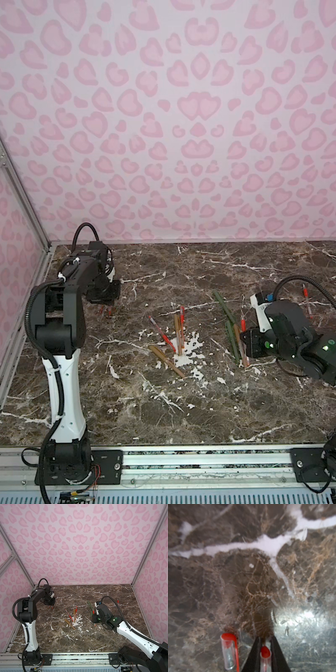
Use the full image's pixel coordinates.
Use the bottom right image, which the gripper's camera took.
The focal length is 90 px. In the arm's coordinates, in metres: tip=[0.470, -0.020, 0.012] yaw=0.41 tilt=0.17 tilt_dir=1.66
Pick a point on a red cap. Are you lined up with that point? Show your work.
Red cap: at (265, 655)
Where the gripper would land: (264, 642)
Gap right in the image ≈ 0.000 m
Gap up in the image ≈ -0.003 m
Image right, in the arm's axes = (cos(yaw), sin(yaw)) = (cos(0.41), sin(0.41)) = (0.917, 0.399)
Image up, in the arm's axes = (-sin(yaw), cos(yaw)) = (-0.399, 0.917)
Move = gap right × image right + gap up × image up = 0.000 × (0.917, 0.399) + (-0.003) × (-0.399, 0.917) = (0.001, -0.003) m
Goal = tip + move = (0.470, -0.020) + (0.001, -0.003) = (0.471, -0.023) m
Distance to move = √(0.001² + (-0.003)²) = 0.003 m
Lined up (within 0.02 m)? 0.003 < 0.02, so yes
